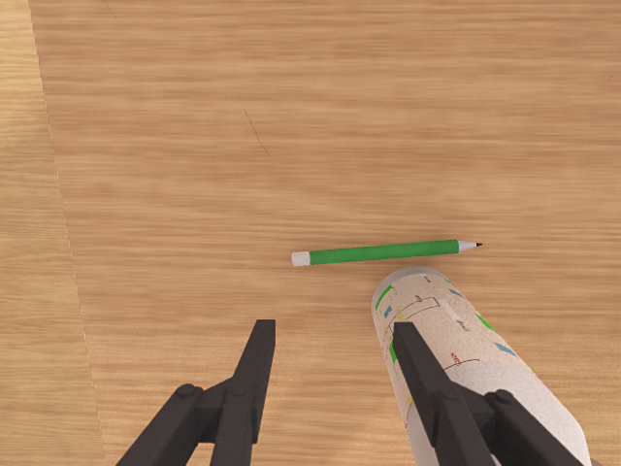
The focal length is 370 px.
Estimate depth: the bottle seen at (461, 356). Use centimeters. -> 15.2
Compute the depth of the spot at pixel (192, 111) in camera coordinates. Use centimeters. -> 23.4
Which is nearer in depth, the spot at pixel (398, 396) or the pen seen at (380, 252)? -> spot at pixel (398, 396)
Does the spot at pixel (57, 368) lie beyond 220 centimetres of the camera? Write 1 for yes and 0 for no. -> 0
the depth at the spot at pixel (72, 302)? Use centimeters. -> 104.6
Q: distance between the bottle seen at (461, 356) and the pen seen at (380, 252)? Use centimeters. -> 10.1
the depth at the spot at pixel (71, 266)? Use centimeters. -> 101.8
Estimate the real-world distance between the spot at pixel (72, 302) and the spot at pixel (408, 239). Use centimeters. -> 110.9
